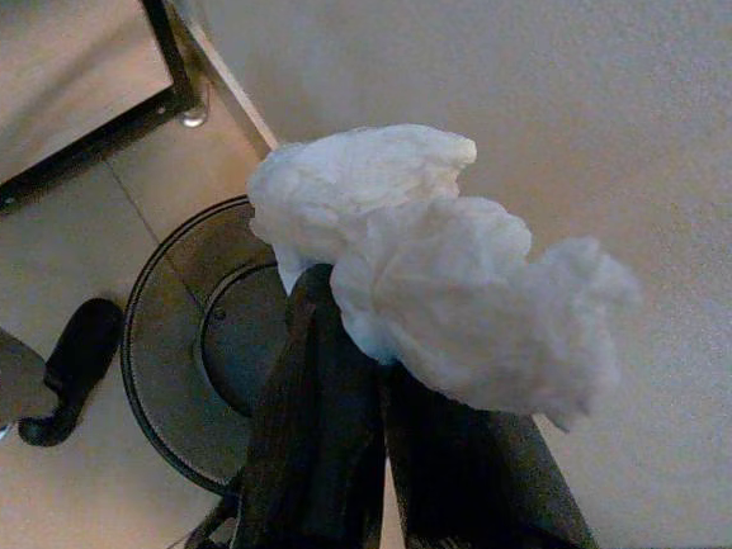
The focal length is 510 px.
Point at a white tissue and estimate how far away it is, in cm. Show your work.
Location: (310, 188)
Opposite edges: (258, 235), (438, 131)
Size in the image = √((438 − 258)² + (235 − 131)²) = 208 px
True size ≈ 3.7 cm
Distance from the camera = focal length × true size ÷ size in the image = 510 × 3.7 ÷ 208 = 9.1 cm
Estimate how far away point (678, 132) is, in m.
0.17
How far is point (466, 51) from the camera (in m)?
0.24
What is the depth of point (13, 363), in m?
0.39
